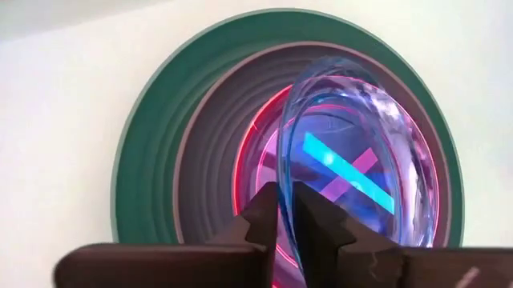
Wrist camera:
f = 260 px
lateral move to align with the translucent cyan plate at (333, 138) - 2.9 centimeters to the right
fingertip approach offset of the translucent cyan plate - 3.1 centimeters
in-hand camera vertical offset from the gripper axis to the translucent cyan plate - 1.3 centimeters up
